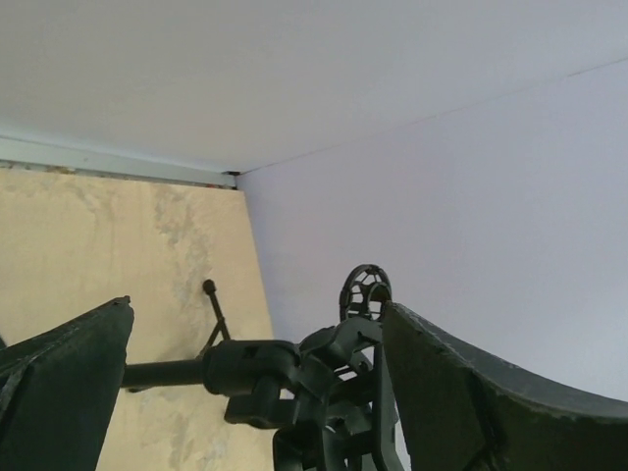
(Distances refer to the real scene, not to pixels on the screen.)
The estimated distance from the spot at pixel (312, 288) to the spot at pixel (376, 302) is 0.241 metres.
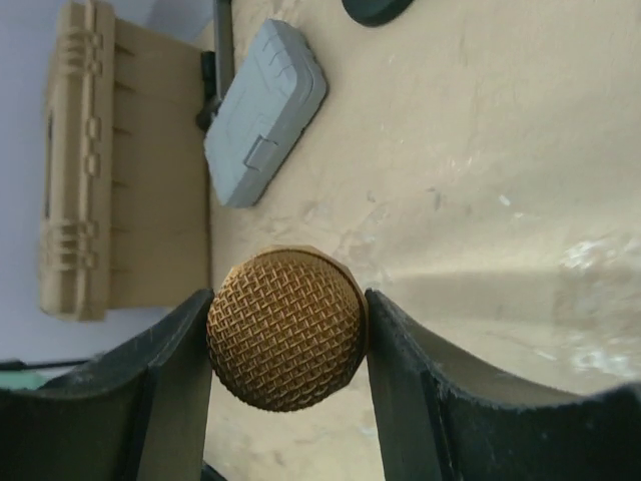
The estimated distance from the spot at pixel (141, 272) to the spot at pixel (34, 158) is 0.388 metres.
